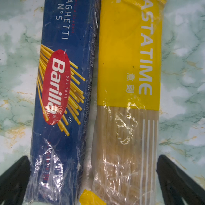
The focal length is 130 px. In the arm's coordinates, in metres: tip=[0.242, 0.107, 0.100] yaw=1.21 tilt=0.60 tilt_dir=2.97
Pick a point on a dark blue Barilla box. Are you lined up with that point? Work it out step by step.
Dark blue Barilla box: pixel (63, 75)
Going straight down, the gripper lands at: (98, 139)
Error right in the image ~ -0.040 m
Error up in the image ~ 0.072 m
Image right, in the arm's axes = (cos(yaw), sin(yaw)) = (cos(1.21), sin(1.21)) = (0.353, 0.936)
Image up, in the arm's axes = (-sin(yaw), cos(yaw)) = (-0.936, 0.353)
Move = error right * image right + error up * image up = -0.040 * (0.353, 0.936) + 0.072 * (-0.936, 0.353) = (-0.082, -0.012) m
Target = tip + move = (0.242, 0.107) + (-0.082, -0.012) = (0.160, 0.095) m
Length of the move = sqrt((-0.082)**2 + (-0.012)**2) = 0.083 m
Lined up (within 0.02 m)? 0.083 >= 0.02, so no
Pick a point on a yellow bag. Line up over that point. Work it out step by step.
Yellow bag: pixel (128, 55)
Going straight down, the gripper lands at: (98, 139)
Error right in the image ~ 0.038 m
Error up in the image ~ 0.092 m
Image right, in the arm's axes = (cos(yaw), sin(yaw)) = (cos(1.21), sin(1.21)) = (0.353, 0.936)
Image up, in the arm's axes = (-sin(yaw), cos(yaw)) = (-0.936, 0.353)
Move = error right * image right + error up * image up = 0.038 * (0.353, 0.936) + 0.092 * (-0.936, 0.353) = (-0.073, 0.068) m
Target = tip + move = (0.242, 0.107) + (-0.073, 0.068) = (0.169, 0.175) m
Length of the move = sqrt((-0.073)**2 + 0.068**2) = 0.100 m
Already lined up (within 0.02 m)? 0.100 >= 0.02, so no
